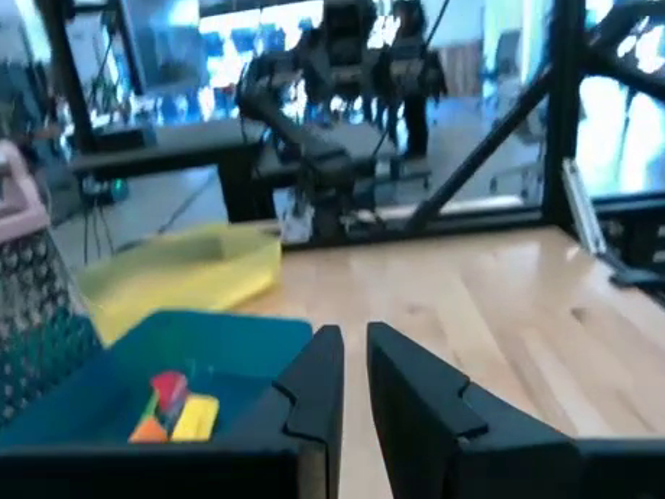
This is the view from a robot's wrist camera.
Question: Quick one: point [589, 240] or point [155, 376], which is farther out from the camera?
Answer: point [589, 240]

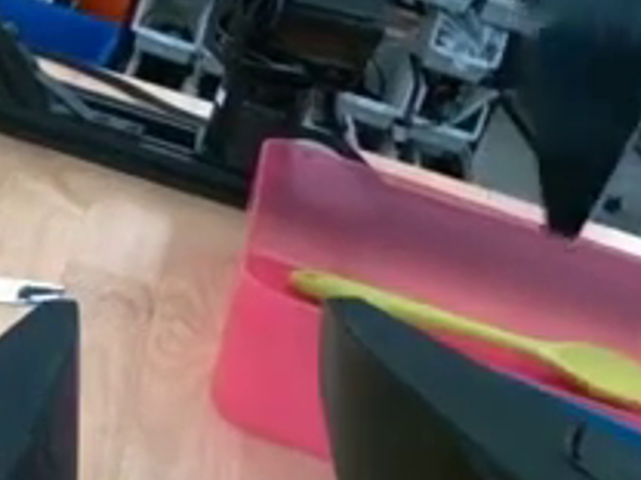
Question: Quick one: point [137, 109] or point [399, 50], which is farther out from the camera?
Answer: point [399, 50]

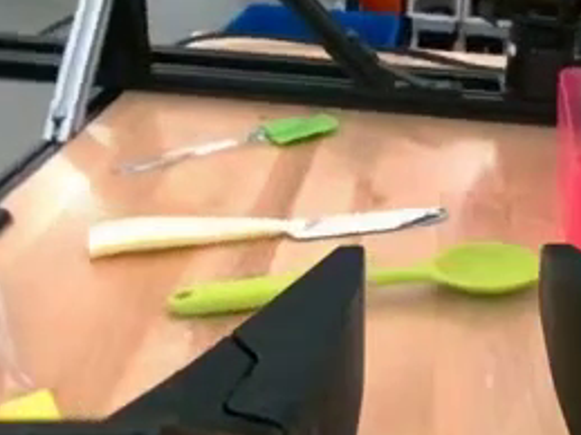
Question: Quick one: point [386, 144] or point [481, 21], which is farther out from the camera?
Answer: point [481, 21]

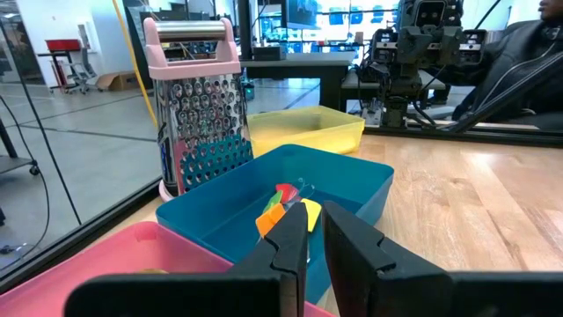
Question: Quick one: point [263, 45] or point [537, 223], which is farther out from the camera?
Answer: point [263, 45]

